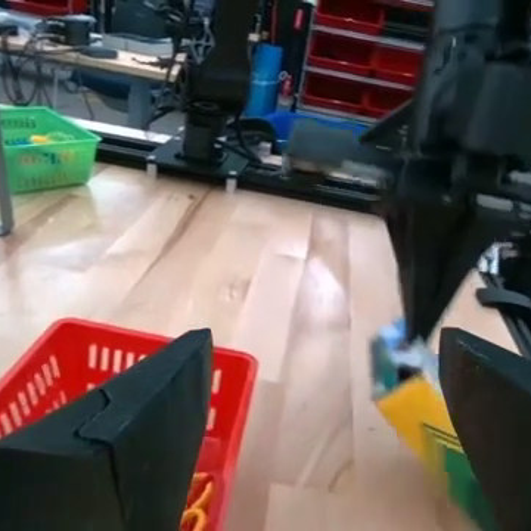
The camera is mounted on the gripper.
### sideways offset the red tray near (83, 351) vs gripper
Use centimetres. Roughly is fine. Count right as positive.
-12

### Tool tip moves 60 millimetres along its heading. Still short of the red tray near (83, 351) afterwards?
yes

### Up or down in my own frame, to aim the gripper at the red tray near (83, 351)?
down

